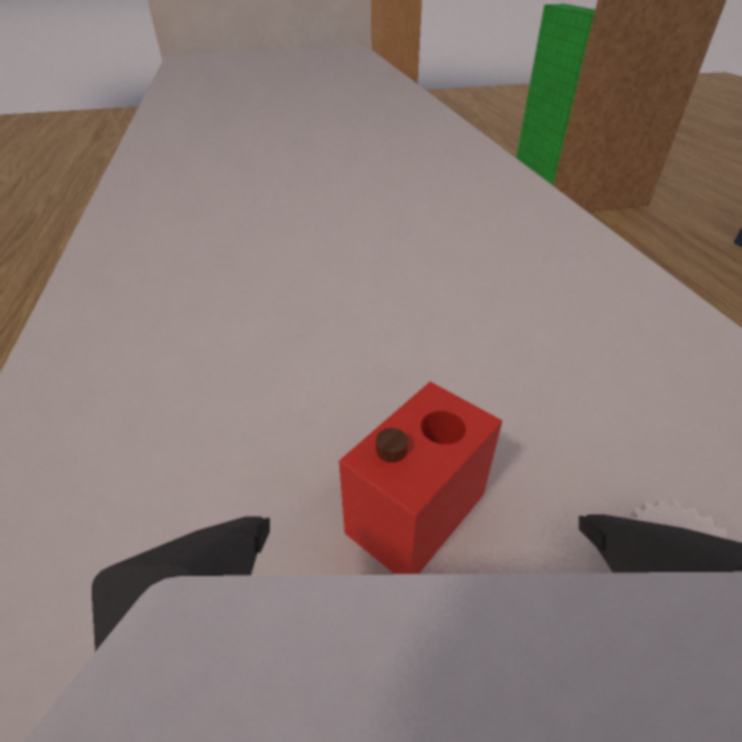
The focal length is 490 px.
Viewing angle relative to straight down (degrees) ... 49
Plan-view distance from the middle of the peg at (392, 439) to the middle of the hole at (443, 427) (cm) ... 2.6
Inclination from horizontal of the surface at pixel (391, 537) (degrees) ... 90
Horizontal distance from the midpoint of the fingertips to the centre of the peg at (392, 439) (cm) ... 4.9
